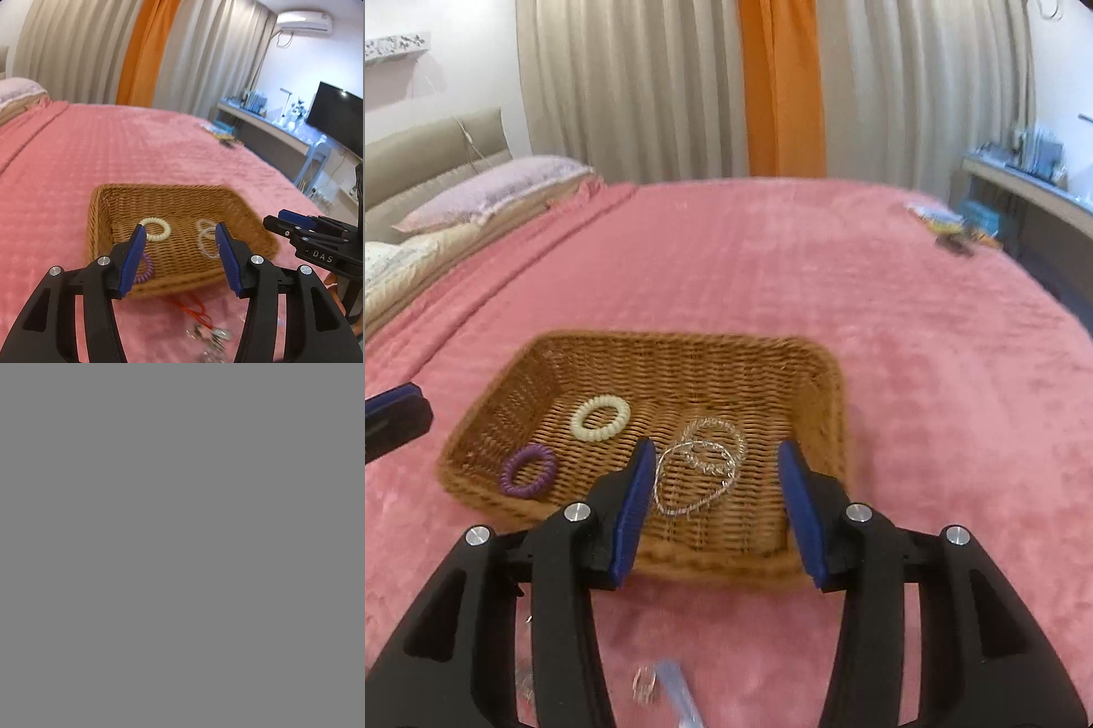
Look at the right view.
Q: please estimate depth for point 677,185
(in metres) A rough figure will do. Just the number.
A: 1.1
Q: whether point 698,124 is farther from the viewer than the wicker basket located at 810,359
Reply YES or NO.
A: YES
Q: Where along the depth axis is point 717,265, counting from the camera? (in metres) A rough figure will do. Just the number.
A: 0.5
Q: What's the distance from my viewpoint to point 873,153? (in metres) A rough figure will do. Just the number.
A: 1.5
